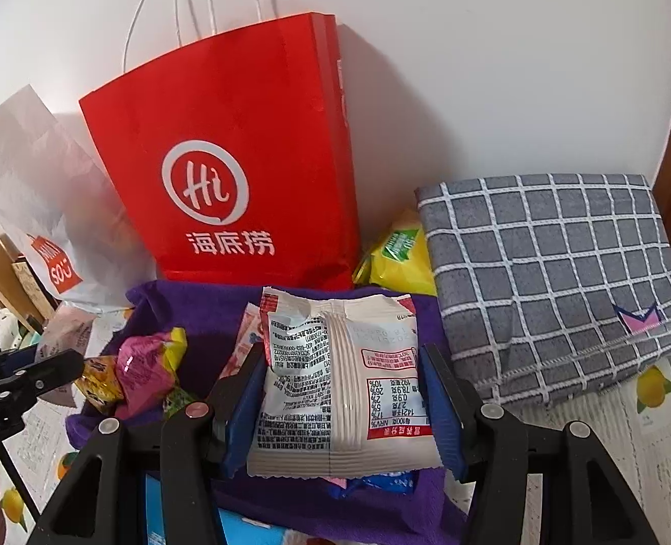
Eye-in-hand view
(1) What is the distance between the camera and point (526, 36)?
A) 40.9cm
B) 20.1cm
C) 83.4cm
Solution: B)
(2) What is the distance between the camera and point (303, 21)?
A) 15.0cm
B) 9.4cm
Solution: A)
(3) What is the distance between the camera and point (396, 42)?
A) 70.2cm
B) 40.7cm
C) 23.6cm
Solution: C)
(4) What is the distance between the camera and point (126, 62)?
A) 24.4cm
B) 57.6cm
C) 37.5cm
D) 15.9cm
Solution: A)
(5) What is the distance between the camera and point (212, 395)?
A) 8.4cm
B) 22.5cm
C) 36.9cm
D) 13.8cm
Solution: A)
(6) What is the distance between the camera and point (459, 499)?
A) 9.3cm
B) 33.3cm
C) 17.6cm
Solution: C)
